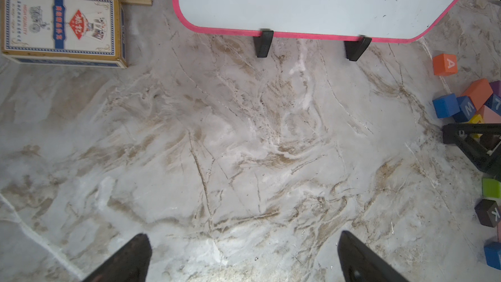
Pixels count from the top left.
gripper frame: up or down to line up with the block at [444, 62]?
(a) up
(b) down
(a) up
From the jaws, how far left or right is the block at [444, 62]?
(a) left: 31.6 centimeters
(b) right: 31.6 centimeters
(b) right: 31.6 centimeters
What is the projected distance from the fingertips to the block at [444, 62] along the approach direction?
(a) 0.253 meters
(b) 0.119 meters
(a) 0.253 meters
